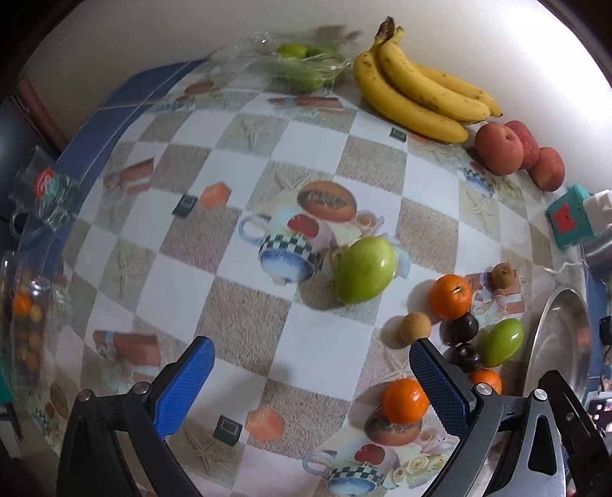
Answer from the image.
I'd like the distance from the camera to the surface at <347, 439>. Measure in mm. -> 150 mm
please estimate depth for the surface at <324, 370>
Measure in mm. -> 167 mm
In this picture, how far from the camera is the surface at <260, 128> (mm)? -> 223 mm
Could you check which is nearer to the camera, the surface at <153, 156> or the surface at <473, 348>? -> the surface at <473, 348>
